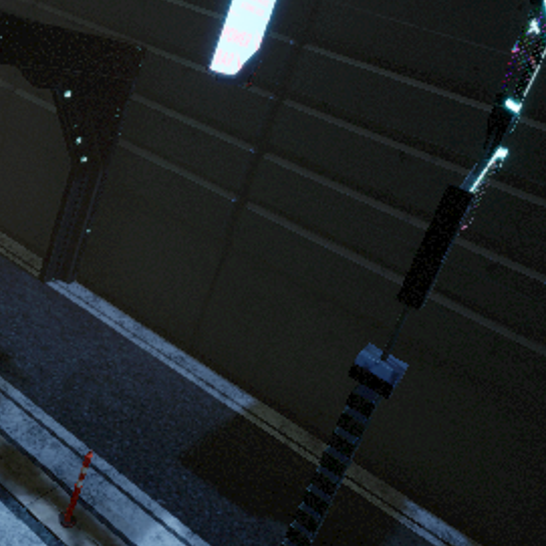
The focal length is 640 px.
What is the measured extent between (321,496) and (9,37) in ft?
23.7

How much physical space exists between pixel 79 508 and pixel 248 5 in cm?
721

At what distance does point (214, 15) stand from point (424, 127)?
13.5 ft

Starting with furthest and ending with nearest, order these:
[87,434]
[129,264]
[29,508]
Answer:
[129,264] → [87,434] → [29,508]

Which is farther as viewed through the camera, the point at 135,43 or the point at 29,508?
the point at 135,43

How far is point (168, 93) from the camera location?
11.3 m

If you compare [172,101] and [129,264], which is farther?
[129,264]

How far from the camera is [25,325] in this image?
424 inches

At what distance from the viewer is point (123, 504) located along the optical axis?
8.13 m

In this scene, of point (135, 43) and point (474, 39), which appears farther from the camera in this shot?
point (135, 43)

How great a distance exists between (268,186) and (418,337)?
333 cm

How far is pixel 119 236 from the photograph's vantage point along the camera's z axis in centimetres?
1255

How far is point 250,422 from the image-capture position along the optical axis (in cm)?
1092

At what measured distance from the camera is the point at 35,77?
961 cm

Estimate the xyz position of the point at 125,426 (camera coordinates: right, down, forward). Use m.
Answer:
(-2.19, 2.19, 9.49)

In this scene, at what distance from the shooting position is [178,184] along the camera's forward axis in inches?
455

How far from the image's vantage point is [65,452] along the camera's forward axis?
335 inches

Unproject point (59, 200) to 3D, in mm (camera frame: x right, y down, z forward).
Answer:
(-4540, -1552, 13063)

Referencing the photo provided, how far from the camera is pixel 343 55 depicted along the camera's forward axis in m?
10.4

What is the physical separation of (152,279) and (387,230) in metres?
4.72

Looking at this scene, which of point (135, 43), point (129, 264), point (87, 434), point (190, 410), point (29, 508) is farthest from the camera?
point (129, 264)

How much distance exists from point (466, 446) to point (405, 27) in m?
6.37

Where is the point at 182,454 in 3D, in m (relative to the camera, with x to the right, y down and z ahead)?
(-1.35, 2.54, 9.46)
